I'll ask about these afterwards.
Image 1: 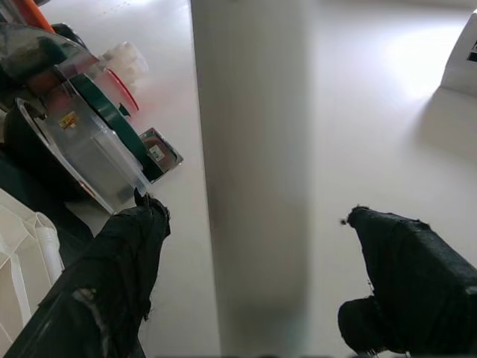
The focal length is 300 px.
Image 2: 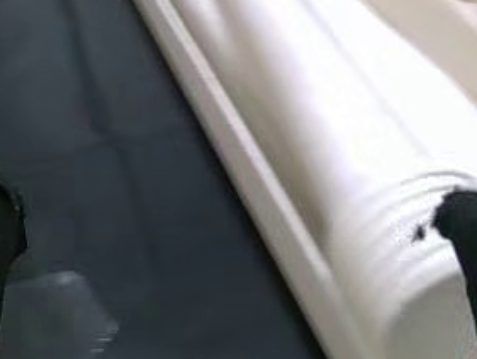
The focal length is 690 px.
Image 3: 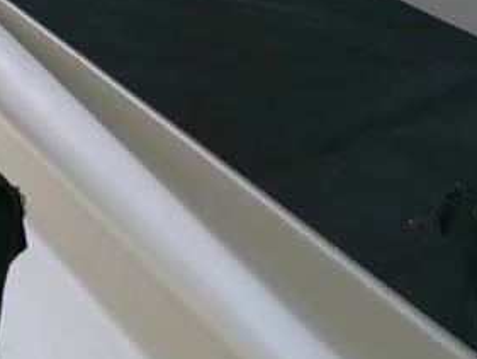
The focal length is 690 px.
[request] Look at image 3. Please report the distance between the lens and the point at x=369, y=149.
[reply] 34.1 centimeters
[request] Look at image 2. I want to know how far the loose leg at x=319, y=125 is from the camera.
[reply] 22.6 centimeters
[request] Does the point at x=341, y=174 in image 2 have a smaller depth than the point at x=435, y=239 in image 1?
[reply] No
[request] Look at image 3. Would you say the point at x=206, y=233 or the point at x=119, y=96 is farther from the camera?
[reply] The point at x=119, y=96
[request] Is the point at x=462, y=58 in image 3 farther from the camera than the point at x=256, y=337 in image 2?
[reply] Yes
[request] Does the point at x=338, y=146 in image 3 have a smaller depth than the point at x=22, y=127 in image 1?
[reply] Yes
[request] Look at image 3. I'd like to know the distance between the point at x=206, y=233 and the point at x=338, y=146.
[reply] 12.5 centimeters
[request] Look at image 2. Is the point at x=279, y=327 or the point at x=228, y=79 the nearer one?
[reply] The point at x=279, y=327
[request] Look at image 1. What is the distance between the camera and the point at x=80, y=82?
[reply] 88.9 centimeters
